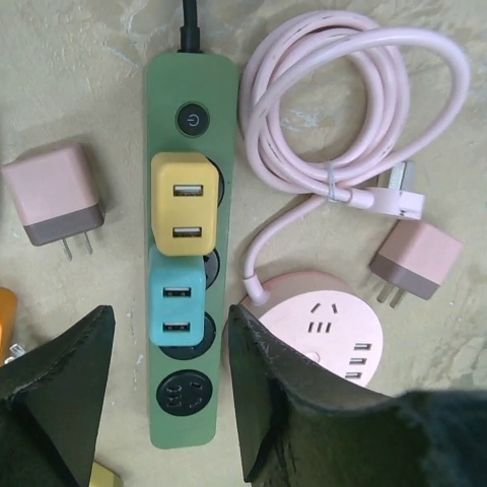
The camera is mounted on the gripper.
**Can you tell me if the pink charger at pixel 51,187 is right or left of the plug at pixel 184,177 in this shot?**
left

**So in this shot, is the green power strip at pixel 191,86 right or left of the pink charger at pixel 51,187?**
right

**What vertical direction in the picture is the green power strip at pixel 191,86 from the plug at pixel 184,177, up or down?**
up

